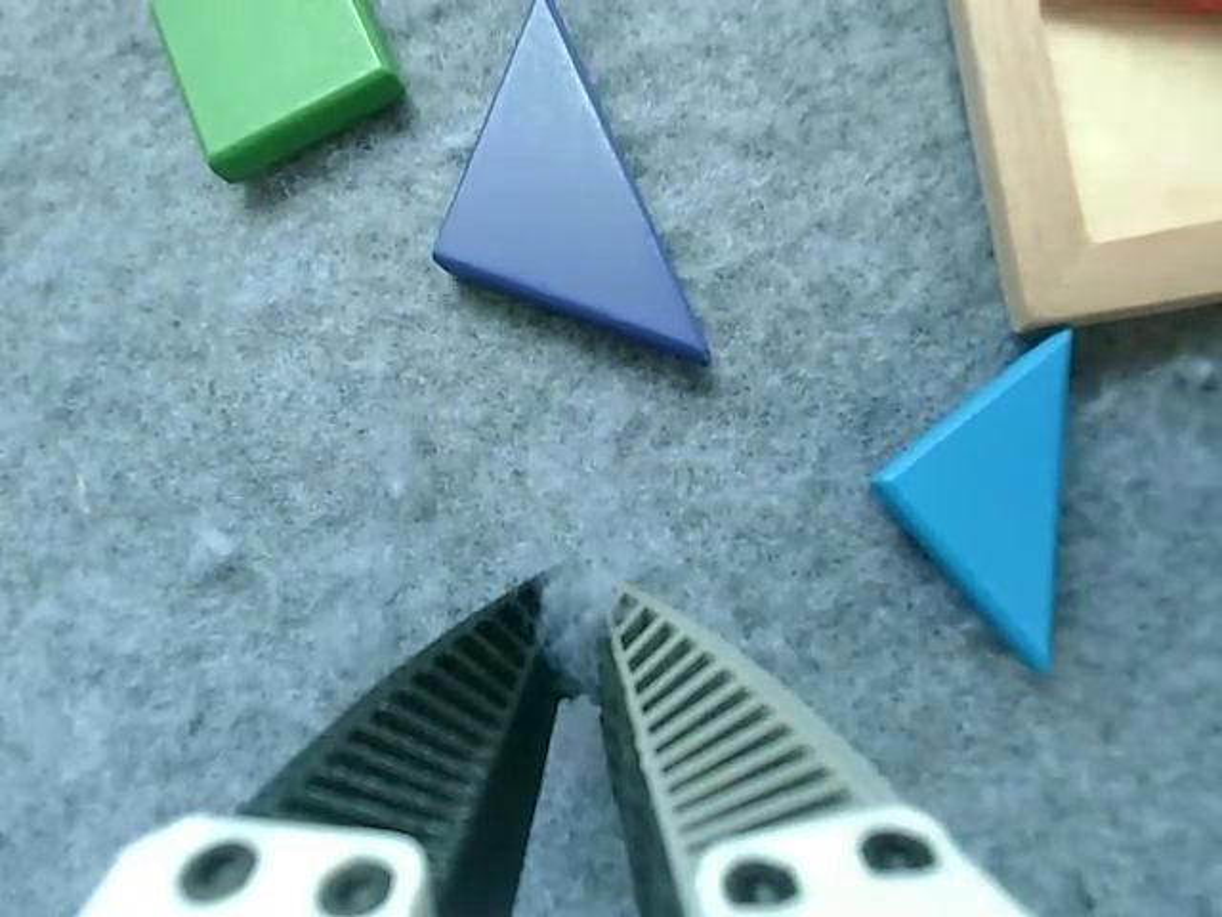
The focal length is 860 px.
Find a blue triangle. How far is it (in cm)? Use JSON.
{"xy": [993, 488], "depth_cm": 11.7}
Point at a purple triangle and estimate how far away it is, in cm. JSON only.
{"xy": [564, 213], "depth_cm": 13.1}
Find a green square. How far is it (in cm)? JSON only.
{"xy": [277, 79], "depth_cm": 14.2}
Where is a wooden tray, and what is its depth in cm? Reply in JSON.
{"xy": [1030, 172], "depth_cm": 12.1}
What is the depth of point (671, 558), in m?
0.132
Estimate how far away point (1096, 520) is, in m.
0.123
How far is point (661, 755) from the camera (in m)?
0.091
